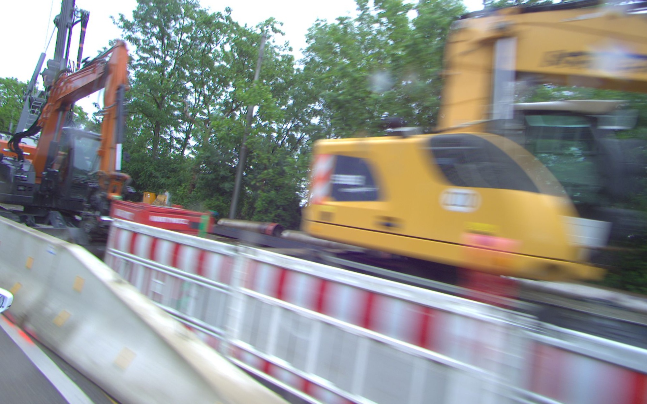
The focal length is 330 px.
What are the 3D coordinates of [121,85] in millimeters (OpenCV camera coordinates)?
(-3556, -2115, 5809)

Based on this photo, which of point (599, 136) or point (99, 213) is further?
point (99, 213)

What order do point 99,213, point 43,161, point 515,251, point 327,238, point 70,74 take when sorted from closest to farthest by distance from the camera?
point 515,251
point 327,238
point 99,213
point 70,74
point 43,161

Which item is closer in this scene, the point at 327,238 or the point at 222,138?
the point at 327,238

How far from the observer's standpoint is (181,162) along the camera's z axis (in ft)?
66.5

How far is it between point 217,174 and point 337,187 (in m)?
14.4

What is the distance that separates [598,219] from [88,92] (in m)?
8.70

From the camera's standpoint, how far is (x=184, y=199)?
19071 mm

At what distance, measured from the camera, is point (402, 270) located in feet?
13.0

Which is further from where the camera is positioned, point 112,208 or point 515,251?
point 112,208

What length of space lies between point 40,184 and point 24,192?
2.41 ft

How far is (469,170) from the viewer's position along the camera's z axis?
113 inches

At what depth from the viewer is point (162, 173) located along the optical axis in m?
20.9

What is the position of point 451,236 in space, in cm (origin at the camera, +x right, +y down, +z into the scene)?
(107, 21, 281)

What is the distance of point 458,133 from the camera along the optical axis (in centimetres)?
305

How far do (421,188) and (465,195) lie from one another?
0.41 metres

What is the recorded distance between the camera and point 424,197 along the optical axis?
3.00 metres

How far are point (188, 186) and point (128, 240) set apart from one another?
1704 centimetres

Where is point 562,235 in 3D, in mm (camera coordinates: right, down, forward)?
(1818, 183, 2540)

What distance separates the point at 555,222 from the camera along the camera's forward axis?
255 centimetres

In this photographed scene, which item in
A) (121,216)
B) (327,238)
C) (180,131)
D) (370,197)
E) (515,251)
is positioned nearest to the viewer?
(515,251)

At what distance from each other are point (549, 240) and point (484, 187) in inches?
23.6

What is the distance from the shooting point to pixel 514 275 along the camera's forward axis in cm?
246
